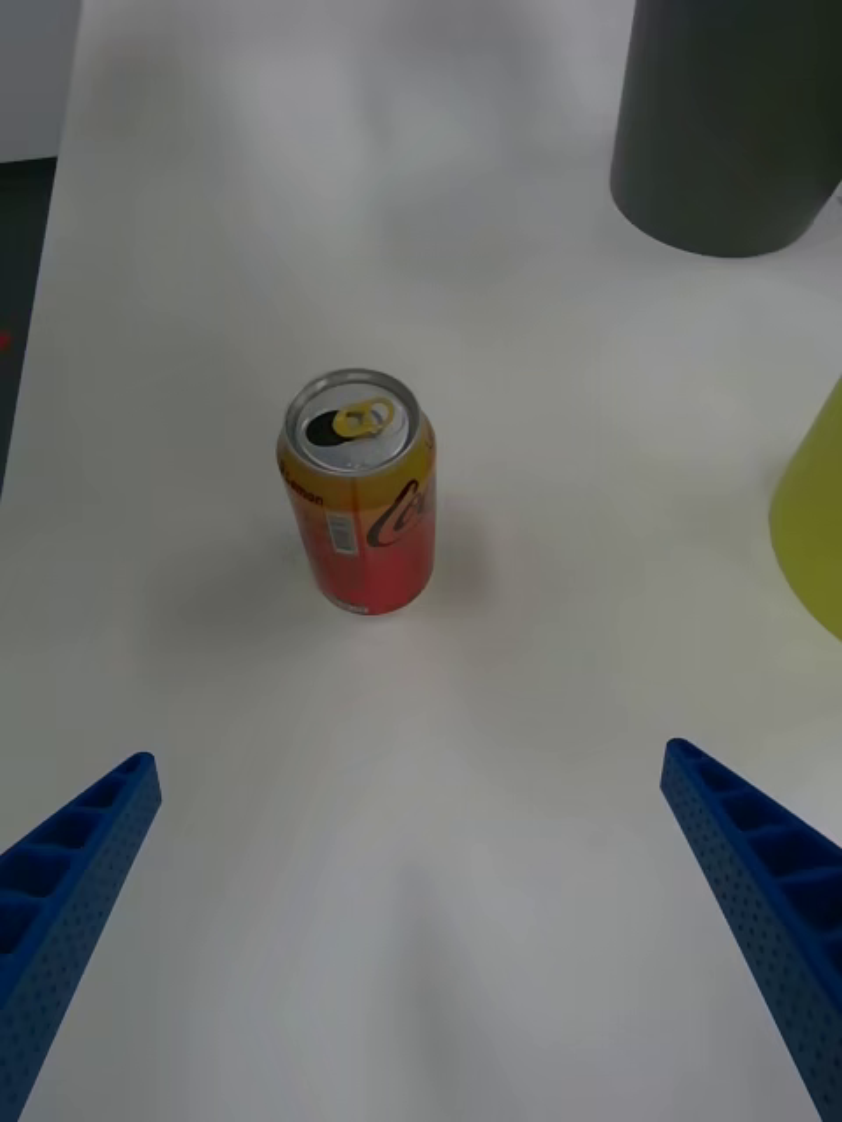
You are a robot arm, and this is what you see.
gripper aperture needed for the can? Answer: approx. 0.063m
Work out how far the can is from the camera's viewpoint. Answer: approx. 0.269m
